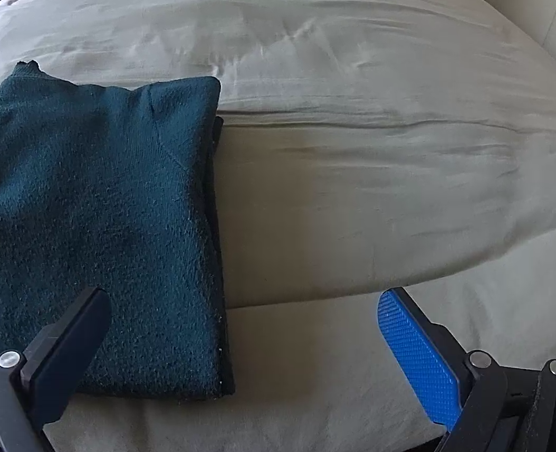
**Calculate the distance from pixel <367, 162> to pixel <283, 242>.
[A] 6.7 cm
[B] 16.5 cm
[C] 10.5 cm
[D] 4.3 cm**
[C]

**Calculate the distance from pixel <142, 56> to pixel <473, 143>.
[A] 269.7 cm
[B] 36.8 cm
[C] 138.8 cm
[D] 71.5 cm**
[B]

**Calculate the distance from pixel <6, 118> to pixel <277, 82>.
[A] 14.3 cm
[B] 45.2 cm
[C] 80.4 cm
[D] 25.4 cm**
[D]

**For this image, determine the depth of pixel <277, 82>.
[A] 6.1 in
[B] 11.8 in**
[B]

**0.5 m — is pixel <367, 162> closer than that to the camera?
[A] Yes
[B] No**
[A]

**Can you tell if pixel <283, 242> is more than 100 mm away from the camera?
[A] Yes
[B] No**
[A]

